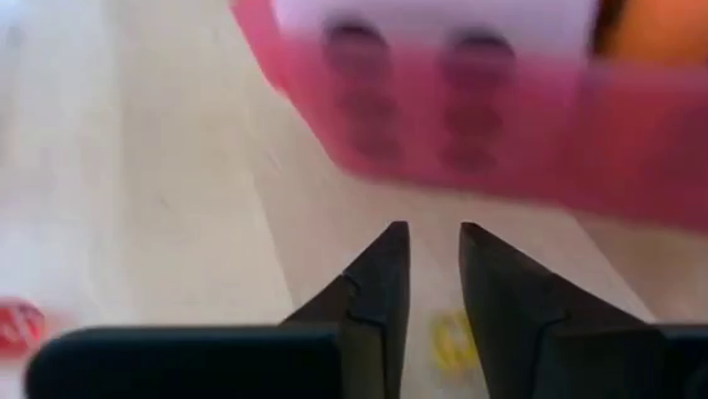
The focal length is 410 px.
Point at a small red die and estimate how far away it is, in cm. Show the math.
Position in the image: (20, 316)
Opposite edges: (22, 300), (22, 355)
Size in pixels = 355 - 300 = 55 px
Physical size ≈ 1.6 cm
Depth = focal length * physical size / size in pixels = 410 * 1.6 / 55 = 11.9 cm
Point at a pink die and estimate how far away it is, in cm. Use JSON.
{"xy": [420, 42], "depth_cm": 9.0}
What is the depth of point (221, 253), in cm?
13.9
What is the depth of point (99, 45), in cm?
21.2
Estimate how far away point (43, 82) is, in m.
0.199
